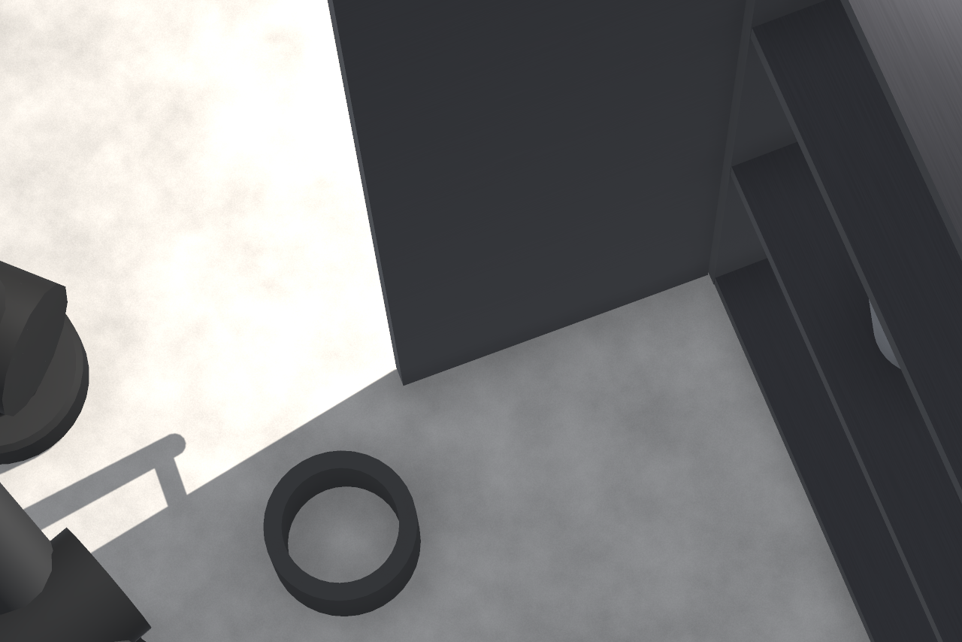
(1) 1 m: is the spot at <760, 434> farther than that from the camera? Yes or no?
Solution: Yes
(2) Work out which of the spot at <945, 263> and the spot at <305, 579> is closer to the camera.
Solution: The spot at <945, 263>
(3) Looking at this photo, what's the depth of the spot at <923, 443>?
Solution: 1.77 m
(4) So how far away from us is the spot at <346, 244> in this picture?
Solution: 2.05 m
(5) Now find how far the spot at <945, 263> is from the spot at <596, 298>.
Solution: 0.45 m
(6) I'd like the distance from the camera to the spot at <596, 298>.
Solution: 1.99 m
